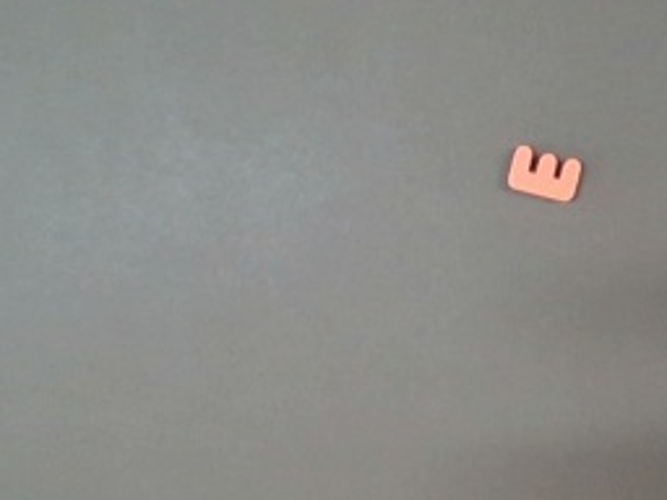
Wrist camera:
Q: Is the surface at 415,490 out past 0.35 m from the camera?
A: yep
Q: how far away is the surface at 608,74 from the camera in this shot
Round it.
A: ~0.47 m
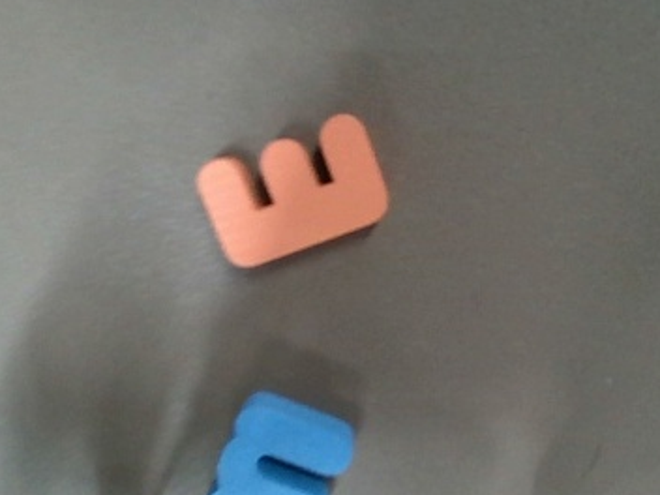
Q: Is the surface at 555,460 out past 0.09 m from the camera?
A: yep
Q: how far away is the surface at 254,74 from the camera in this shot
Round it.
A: ~0.13 m
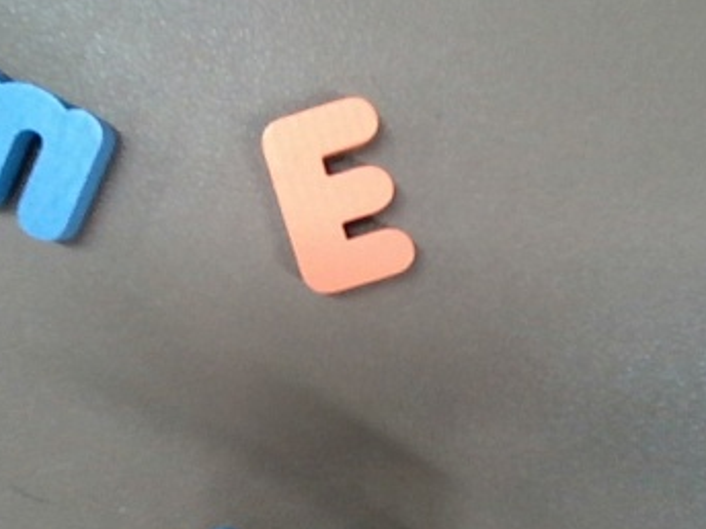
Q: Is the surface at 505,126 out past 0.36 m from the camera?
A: nope
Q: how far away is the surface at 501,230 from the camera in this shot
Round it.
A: ~0.15 m
